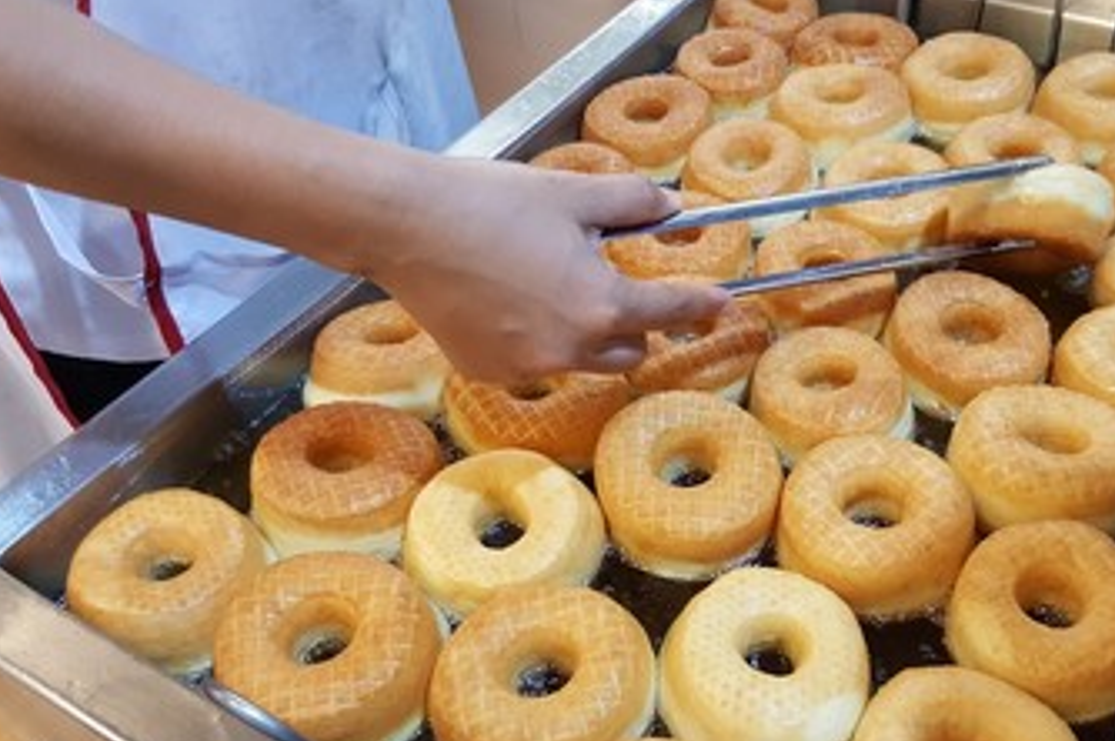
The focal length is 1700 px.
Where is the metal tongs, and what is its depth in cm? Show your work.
Position in the image: (842, 198)
Edges: (602, 238), (1049, 161)
Size in the image = sqrt((1049 - 602)^2 + (238 - 161)^2) = 454 px
Actual size ≈ 18.9 cm
Distance = focal length * actual size / size in the image = 1700 * 18.9 / 454 = 70.8 cm
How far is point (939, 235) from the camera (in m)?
0.769
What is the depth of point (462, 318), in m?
0.580
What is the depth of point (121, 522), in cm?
63.1
